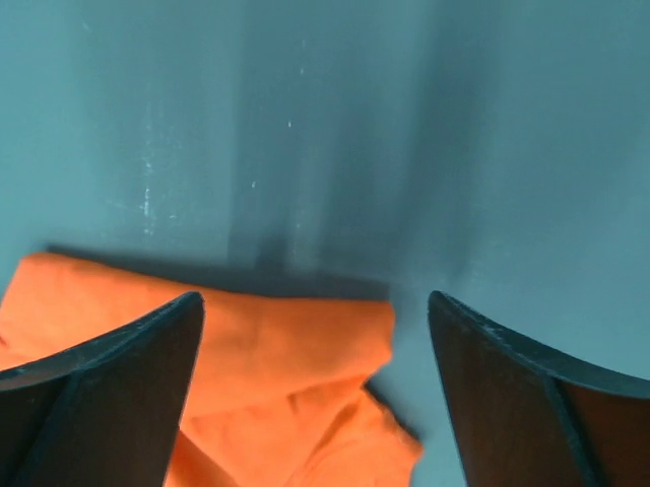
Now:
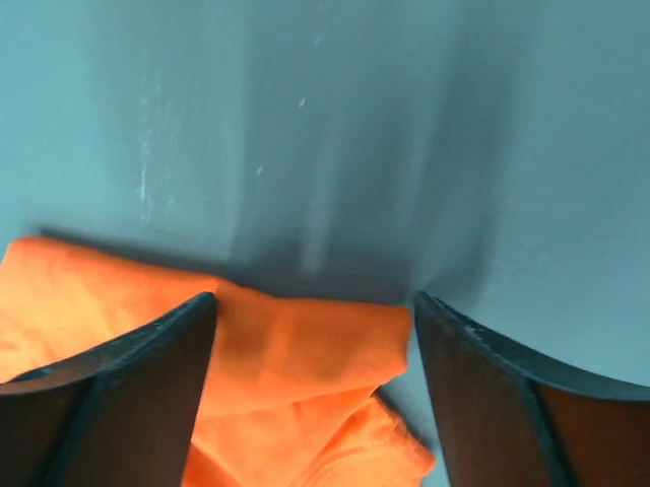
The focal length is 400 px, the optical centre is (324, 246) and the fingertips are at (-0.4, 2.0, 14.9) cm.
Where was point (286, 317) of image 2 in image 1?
[282, 317]
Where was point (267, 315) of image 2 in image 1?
[264, 316]
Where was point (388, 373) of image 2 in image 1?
[375, 366]
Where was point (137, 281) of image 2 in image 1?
[139, 291]
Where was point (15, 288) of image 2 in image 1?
[24, 302]
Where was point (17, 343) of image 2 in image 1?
[28, 353]
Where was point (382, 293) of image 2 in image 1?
[370, 291]
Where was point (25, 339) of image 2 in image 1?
[36, 348]
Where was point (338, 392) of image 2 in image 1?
[331, 384]
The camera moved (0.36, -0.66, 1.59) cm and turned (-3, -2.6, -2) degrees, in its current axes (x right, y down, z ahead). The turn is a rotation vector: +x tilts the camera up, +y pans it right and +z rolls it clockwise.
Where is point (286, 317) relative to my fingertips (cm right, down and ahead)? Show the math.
In image 1: (282, 317)
Lens distortion: small
Without the rotation = (282, 317) rotated by (3, 2.6, 2) degrees = (298, 294)
Parallax in y = 294 - 317 = -23 px
Pixels from centre = 294 - 246 = 48 px
Depth = (focal length × move down - pixels from centre × move ahead) / parallax = (400 × (-0.66) - 48 × 1.59) / (-23) = (-264 - 76.32) / (-23) = -340.32 / (-23) = 14.8 cm
Right of the camera = (x - centre x) × depth / focal length = (286 - 324) × 14.8 / 400 = -1.4 cm
Down from the camera = (y - centre y) × depth / focal length = (317 - 246) × 14.8 / 400 = 2.6 cm
From the fingertips = (right, down, depth) - fingertips = (-1.4, 2.6, 14.8) - (-0.4, 2.0, 14.9) = (-1.0, 0.6, -0.1) cm
Between the fingers? yes
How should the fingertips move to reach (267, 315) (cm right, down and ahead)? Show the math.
In image 1: (264, 316)
Lens distortion: small
Without the rotation = (264, 316) rotated by (3, 2.6, 2) degrees = (281, 292)
Parallax in y = 292 - 315 = -23 px
Pixels from centre = 292 - 246 = 46 px
Depth = (focal length × move down - pixels from centre × move ahead) / parallax = (400 × (-0.66) - 46 × 1.59) / (-23) = (-264 - 73.14) / (-23) = -337.14 / (-23) = 14.7 cm
Right of the camera = (x - centre x) × depth / focal length = (267 - 324) × 14.7 / 400 = -2.1 cm
Down from the camera = (y - centre y) × depth / focal length = (315 - 246) × 14.7 / 400 = 2.5 cm
From the fingertips = (right, down, depth) - fingertips = (-2.1, 2.5, 14.7) - (-0.4, 2.0, 14.9) = (-1.7, 0.5, -0.2) cm
Between the fingers? yes
